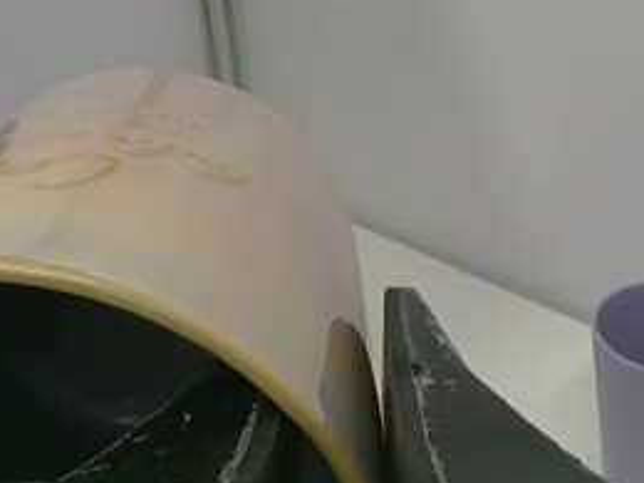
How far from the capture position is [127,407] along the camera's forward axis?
182 millimetres

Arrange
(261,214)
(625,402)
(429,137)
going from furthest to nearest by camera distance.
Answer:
(429,137) > (625,402) > (261,214)

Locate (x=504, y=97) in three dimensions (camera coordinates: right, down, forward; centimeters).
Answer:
(13.8, -10.9, 72.6)

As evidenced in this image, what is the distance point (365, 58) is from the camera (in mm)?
818

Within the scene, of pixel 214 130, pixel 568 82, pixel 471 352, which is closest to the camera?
pixel 214 130

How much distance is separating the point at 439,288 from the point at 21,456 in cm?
66.0

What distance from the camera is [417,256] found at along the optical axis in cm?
86.3

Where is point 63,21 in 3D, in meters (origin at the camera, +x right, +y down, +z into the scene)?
(-0.217, -0.186, 0.818)

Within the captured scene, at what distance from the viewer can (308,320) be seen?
11.8 centimetres

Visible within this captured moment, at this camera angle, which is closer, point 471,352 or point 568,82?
point 568,82

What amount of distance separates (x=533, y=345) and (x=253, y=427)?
66.6cm

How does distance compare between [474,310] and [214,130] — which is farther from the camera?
[474,310]

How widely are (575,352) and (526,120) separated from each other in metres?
0.18

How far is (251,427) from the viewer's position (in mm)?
95

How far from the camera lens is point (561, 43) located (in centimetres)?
66.7

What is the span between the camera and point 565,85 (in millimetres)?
681

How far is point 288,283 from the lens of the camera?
121mm

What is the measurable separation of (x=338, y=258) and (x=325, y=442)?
49 millimetres

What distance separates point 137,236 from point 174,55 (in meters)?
0.83

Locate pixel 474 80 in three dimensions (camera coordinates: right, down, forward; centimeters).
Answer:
(11.8, -12.5, 74.1)

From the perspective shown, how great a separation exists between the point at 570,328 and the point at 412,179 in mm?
190

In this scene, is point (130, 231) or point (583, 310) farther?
point (583, 310)

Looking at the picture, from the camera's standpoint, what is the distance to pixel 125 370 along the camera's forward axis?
0.18 m
